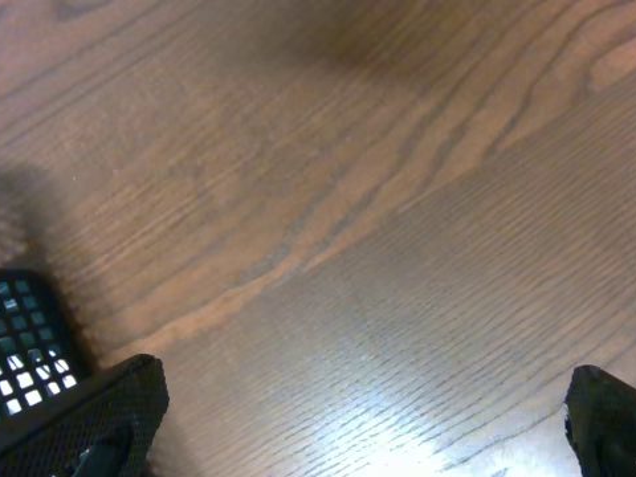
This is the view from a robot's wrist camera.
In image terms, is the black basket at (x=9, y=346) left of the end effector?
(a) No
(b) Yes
(b)
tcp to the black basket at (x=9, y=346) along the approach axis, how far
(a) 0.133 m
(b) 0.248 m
(a)
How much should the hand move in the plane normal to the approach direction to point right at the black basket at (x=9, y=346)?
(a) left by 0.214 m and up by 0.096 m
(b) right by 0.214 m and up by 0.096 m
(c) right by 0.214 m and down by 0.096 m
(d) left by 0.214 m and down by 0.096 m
(d)
